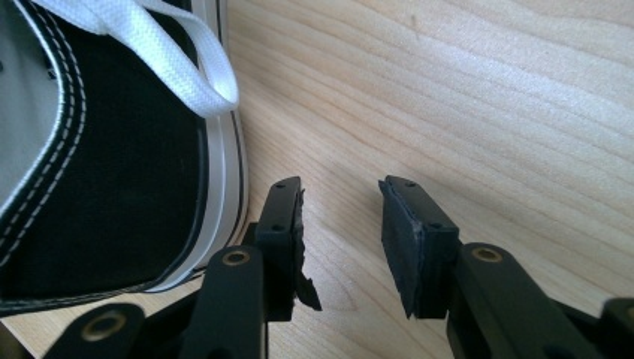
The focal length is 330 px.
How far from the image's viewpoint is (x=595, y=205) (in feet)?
0.340

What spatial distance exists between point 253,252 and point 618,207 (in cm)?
11.4

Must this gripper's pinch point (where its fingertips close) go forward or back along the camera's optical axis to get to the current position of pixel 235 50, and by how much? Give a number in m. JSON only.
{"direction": "forward", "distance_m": 0.026}

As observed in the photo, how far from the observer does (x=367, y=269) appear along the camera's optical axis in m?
0.123

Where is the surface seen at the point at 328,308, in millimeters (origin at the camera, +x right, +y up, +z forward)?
(5, -50, 126)

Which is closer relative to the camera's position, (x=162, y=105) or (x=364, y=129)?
(x=162, y=105)

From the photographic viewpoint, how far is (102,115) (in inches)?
3.26

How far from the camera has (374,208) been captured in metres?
0.122

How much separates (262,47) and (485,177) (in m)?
0.100

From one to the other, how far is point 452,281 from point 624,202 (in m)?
0.075

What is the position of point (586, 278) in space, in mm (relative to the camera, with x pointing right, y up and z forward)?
(87, -32, 104)

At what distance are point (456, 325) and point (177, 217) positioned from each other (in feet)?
0.260

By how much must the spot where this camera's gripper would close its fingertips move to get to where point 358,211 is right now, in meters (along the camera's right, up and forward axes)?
(0.007, -0.006, 0.011)

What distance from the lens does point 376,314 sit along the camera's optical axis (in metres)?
0.121

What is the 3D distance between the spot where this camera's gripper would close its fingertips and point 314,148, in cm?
2.6

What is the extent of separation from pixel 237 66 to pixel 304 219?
2.77 inches

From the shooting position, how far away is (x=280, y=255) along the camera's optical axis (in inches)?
2.76

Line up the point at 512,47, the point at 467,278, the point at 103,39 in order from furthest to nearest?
the point at 512,47 > the point at 103,39 > the point at 467,278

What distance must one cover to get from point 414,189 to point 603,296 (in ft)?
0.244

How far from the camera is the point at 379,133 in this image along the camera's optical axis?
0.400 feet

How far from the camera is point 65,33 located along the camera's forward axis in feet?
0.268

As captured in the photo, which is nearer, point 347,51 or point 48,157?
point 48,157

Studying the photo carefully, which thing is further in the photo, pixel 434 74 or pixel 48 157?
pixel 434 74

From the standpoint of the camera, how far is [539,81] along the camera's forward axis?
108mm

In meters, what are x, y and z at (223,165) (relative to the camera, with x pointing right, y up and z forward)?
(-0.031, 0.005, 0.109)

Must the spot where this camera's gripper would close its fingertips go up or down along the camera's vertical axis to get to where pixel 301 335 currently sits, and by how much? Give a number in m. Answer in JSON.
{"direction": "down", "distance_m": 0.056}

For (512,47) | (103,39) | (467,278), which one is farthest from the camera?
(512,47)
